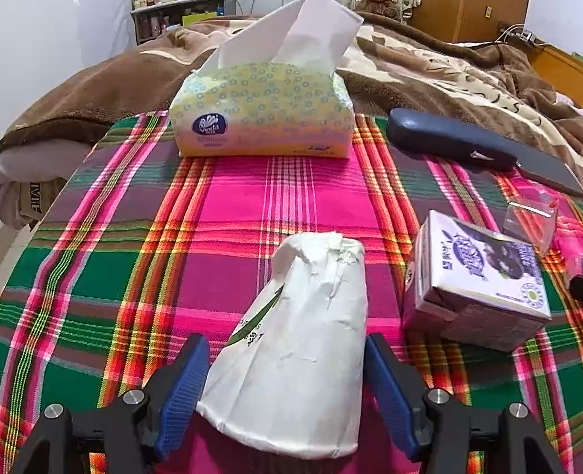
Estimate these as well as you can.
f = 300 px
For this image, determine the depth of the spot at pixel (x=454, y=357). about 120 mm
For this image, determine the depth of the spot at pixel (x=286, y=398). about 79 mm
For this image, determine the depth of the spot at pixel (x=236, y=25). about 1123 mm
For this image, determine the depth of the spot at pixel (x=469, y=278). about 108 mm
For this image, determine the depth of the spot at pixel (x=393, y=157). about 236 mm
For this image, determine the depth of the spot at pixel (x=487, y=236). about 127 mm
Measure the straight-line distance from the spot at pixel (x=454, y=357) to the spot at pixel (x=286, y=398). about 92 mm
